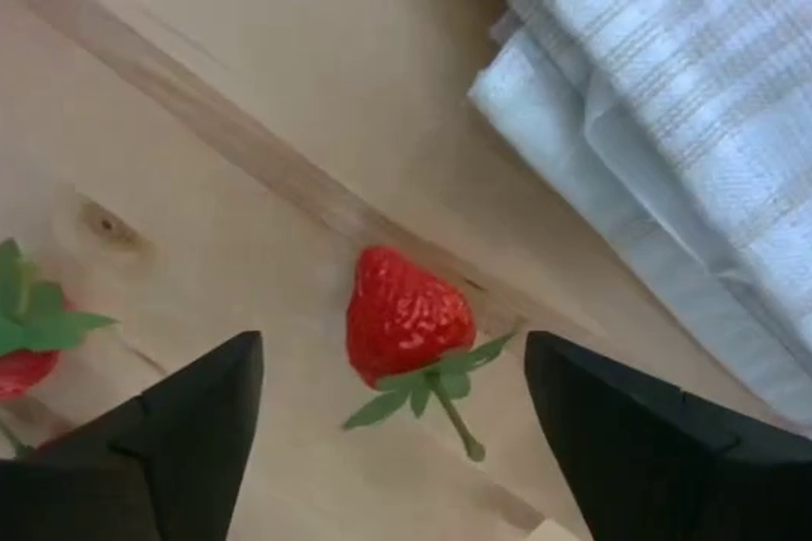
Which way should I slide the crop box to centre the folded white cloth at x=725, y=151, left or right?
right
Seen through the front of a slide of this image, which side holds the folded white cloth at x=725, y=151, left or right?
right
